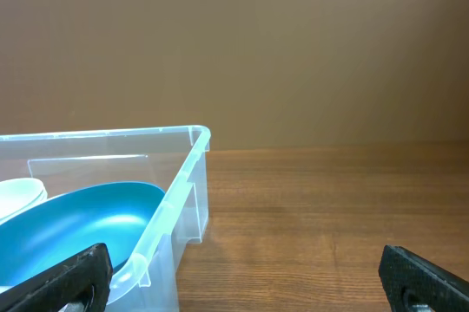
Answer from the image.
Prompt: How much farther forward along the gripper's axis is the blue bowl seen at (102,213) than the fingertips, in centimetres?
Response: Along the tool axis, the blue bowl seen at (102,213) sits beyond the tool tip by 23.5 cm.

Prompt: side-to-side offset of the blue bowl seen at (102,213) from fingertips
Measure in centimetres.
Response: The arm's lateral step to align the jaws with the blue bowl seen at (102,213) is 20.3 cm to the left.

